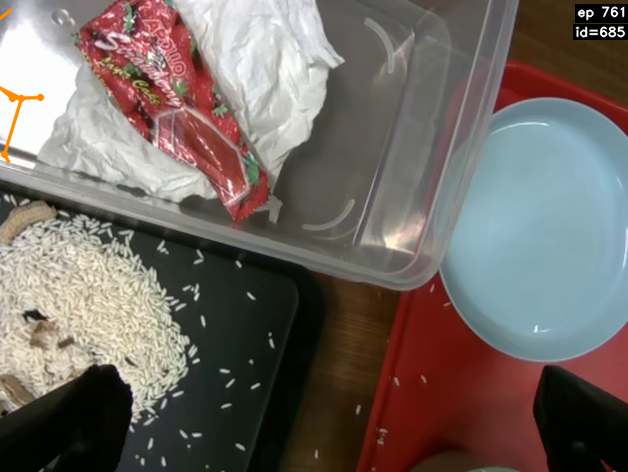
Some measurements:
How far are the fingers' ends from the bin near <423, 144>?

roughly 0.22m

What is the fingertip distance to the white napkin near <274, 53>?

roughly 0.19m

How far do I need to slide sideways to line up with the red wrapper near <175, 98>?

left: 0.08m

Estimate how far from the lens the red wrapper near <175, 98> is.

roughly 0.22m

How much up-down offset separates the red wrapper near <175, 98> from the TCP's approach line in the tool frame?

up: 0.04m

